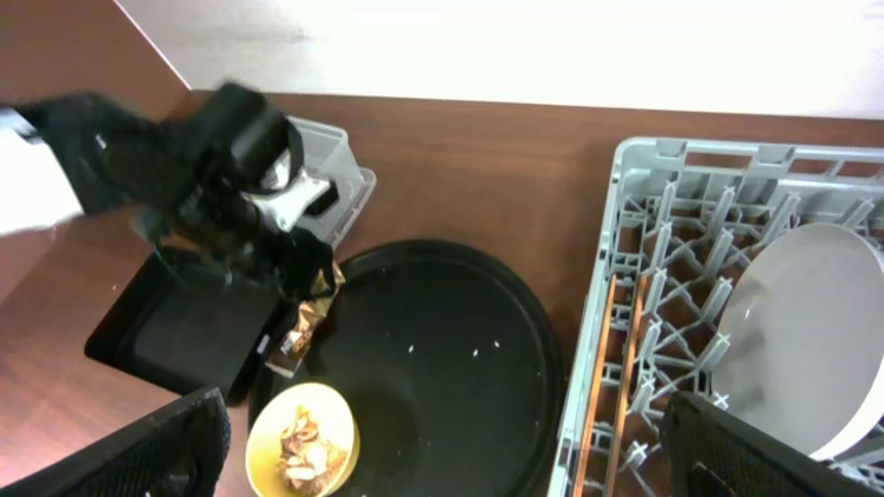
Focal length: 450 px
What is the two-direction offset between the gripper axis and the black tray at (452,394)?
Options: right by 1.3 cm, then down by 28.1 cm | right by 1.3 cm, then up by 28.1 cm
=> right by 1.3 cm, then down by 28.1 cm
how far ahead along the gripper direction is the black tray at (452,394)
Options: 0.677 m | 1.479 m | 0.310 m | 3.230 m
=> 0.310 m
